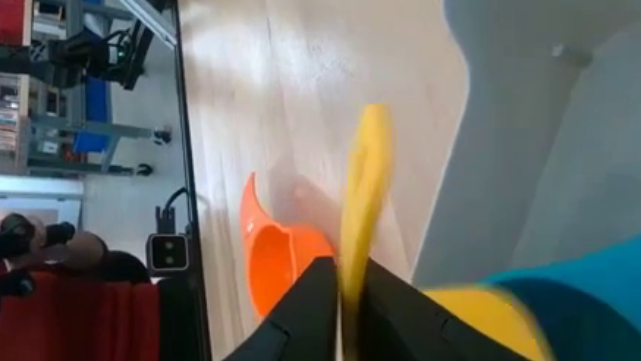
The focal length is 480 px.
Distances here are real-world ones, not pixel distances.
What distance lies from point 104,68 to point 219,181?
1.735 ft

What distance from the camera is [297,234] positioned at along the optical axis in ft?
1.029

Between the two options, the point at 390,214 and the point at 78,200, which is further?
the point at 78,200

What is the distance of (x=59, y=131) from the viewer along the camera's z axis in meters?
3.663

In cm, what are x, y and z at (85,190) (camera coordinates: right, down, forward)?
(-207.4, 8.4, 410.1)

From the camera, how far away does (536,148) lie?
199mm

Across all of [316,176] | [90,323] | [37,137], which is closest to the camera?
[316,176]

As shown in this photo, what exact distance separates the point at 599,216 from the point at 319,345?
159mm

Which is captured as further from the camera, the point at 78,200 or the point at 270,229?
the point at 78,200

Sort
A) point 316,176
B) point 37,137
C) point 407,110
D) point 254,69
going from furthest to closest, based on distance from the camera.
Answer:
1. point 37,137
2. point 254,69
3. point 316,176
4. point 407,110

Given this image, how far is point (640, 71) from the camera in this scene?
0.585 ft

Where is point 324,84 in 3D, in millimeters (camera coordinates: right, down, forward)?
(3, -70, 356)

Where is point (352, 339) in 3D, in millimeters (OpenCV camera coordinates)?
(6, 32, 95)

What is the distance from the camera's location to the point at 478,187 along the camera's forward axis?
190 millimetres

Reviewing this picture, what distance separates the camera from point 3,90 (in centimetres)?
368.1

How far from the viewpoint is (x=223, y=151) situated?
51.8cm

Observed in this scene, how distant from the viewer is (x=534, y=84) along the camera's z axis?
18.5cm

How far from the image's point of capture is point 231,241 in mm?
486

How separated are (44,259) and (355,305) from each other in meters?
0.709

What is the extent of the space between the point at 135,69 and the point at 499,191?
33.74 inches

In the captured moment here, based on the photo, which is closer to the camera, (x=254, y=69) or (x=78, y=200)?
(x=254, y=69)

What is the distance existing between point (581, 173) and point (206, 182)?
0.435m

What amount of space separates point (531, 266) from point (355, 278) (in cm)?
14.4
